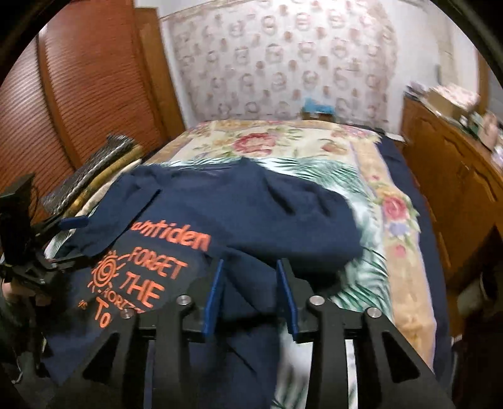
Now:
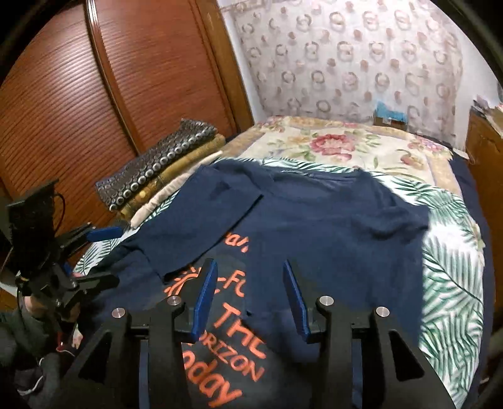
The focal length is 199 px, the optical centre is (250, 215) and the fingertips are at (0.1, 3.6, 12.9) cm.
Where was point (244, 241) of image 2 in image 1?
[146, 226]
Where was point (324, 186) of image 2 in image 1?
[209, 175]
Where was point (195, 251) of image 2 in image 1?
[110, 239]
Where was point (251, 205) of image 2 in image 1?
[151, 199]
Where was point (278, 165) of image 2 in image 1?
[178, 165]
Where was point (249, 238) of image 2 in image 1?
[151, 223]
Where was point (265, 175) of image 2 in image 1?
[165, 174]
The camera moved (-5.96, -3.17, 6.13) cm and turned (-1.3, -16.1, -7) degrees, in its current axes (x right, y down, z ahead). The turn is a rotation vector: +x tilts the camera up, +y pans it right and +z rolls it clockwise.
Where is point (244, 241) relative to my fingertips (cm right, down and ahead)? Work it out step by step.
In image 1: (146, 226)
Lens distortion: too large to triangulate
Depth by eye: about 18.5 cm
Right of the camera = (x - centre x) * depth / focal length = (244 - 250) * 18.5 / 199 = -0.6 cm
Down from the camera = (y - centre y) * depth / focal length = (241 - 215) * 18.5 / 199 = 2.4 cm
From the fingertips = (right, down, depth) - fingertips = (-0.6, 2.4, 18.5) - (0.1, 3.6, 12.9) = (-0.7, -1.2, 5.6) cm
Between the fingers? no
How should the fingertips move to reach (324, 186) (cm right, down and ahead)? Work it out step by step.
In image 1: (209, 175)
Lens distortion: too large to triangulate
Depth by eye: about 21.2 cm
Right of the camera: about 8.3 cm
Down from the camera: about -3.3 cm
From the fingertips = (right, down, depth) - fingertips = (8.3, -3.3, 21.2) - (0.1, 3.6, 12.9) = (8.2, -6.9, 8.3) cm
Between the fingers? no
